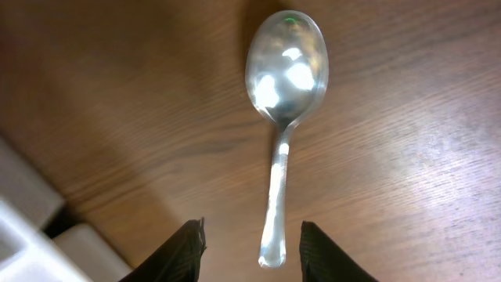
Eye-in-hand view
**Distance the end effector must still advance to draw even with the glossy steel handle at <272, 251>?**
~8.1 centimeters

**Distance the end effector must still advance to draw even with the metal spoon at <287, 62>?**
~7.0 centimeters

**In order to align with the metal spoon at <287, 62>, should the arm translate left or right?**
right

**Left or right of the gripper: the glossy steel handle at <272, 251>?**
right

